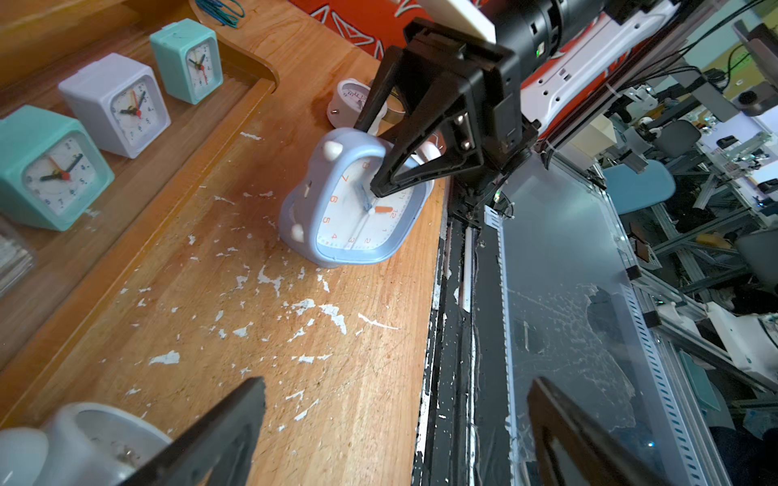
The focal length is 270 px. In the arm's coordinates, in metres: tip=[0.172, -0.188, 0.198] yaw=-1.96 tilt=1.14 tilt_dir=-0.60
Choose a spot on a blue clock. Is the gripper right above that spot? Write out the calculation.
Blue clock: at (345, 227)
Spot straight below the gripper: (302, 422)
Gap right in the image ≈ -0.004 m
Gap up in the image ≈ 0.129 m
Image right, in the arm's axes = (cos(yaw), sin(yaw)) = (cos(-1.96), sin(-1.96)) = (-0.379, -0.925)
Image up, in the arm's axes = (-sin(yaw), cos(yaw)) = (0.925, -0.379)
Move = gap right × image right + gap up × image up = -0.004 × (-0.379, -0.925) + 0.129 × (0.925, -0.379) = (0.121, -0.045) m
Goal = tip + move = (0.172, -0.188) + (0.121, -0.045) = (0.293, -0.233) m
Distance to move = √(0.121² + (-0.045)²) = 0.129 m
Lined up (within 0.02 m)? 0.129 ≥ 0.02, so no
